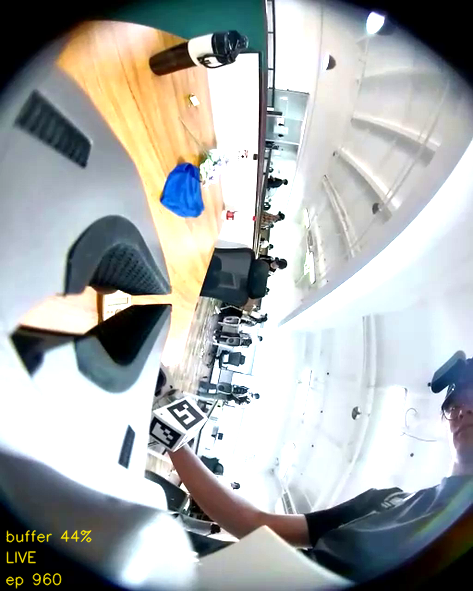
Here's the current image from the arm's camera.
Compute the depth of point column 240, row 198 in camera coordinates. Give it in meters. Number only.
0.80
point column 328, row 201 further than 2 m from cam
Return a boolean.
True
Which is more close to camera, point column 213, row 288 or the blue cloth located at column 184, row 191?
blue cloth located at column 184, row 191
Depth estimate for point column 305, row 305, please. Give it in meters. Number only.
2.70
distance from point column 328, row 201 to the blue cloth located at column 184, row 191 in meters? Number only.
5.81
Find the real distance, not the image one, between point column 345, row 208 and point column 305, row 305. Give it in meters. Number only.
3.36
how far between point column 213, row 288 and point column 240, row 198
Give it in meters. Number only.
0.73
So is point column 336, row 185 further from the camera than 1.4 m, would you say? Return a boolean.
True
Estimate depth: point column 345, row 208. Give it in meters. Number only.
3.12
